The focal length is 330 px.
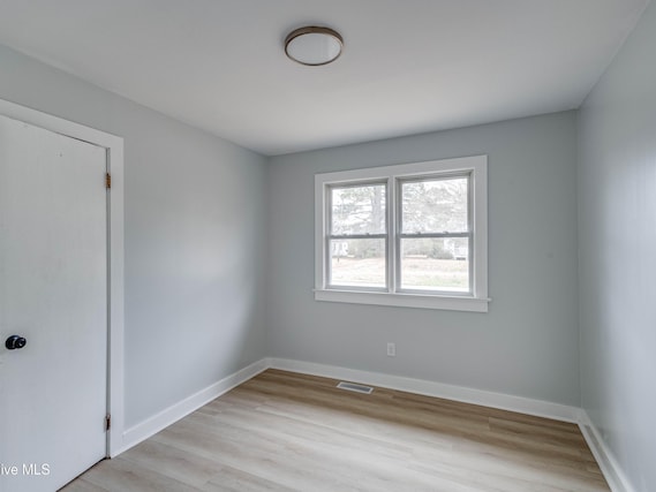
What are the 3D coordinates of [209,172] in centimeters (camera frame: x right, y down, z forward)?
(-117, -72, 322)

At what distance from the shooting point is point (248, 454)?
2.35m

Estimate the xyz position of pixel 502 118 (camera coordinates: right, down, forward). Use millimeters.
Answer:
(1529, -1131, 3018)

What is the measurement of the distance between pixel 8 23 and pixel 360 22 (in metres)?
1.77

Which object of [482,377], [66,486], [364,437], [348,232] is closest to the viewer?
[66,486]

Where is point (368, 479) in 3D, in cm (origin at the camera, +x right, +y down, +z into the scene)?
(25, 148, 213)

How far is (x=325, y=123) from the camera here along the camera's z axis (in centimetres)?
307

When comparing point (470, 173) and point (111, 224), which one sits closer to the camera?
point (111, 224)

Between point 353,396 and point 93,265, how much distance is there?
2.53 m

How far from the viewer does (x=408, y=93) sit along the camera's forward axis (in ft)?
8.16

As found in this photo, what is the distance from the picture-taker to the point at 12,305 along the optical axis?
173 centimetres

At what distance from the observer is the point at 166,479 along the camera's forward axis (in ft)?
6.76

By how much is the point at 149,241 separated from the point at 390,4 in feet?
7.48

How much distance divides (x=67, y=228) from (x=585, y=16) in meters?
3.06

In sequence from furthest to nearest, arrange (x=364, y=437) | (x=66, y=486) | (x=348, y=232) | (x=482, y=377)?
(x=348, y=232) → (x=482, y=377) → (x=364, y=437) → (x=66, y=486)

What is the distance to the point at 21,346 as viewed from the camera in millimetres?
1749

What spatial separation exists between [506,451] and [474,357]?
0.86 meters

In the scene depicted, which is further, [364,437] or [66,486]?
[364,437]

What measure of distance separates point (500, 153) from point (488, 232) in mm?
718

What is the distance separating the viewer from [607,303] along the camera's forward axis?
2263mm

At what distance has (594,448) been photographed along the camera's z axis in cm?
242

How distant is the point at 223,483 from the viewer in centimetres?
205

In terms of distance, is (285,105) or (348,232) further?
(348,232)
